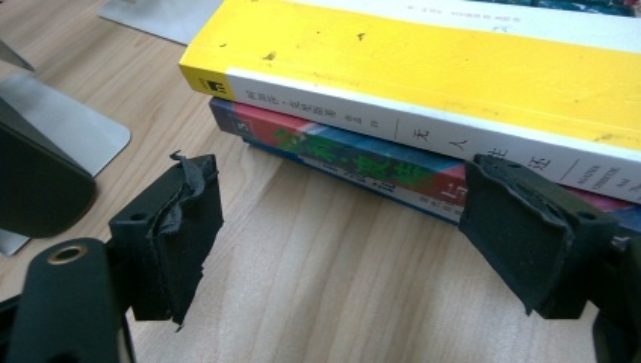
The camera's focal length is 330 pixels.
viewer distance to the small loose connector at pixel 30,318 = Can't see any small loose connector.
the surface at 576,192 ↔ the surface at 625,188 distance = 10 mm.
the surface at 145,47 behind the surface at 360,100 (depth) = 134 mm.
